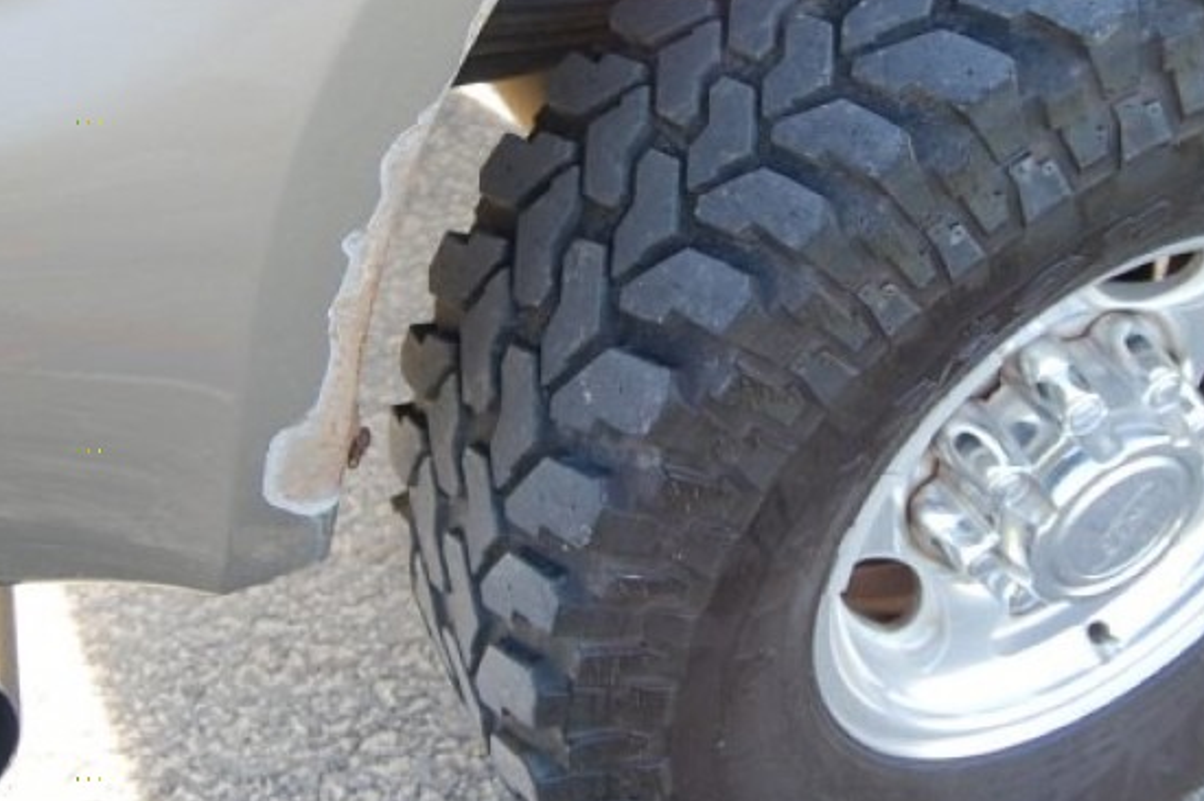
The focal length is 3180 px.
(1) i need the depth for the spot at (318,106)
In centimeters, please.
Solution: 157
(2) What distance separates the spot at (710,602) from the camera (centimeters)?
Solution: 179
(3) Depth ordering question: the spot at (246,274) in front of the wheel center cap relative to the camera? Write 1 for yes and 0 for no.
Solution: 1
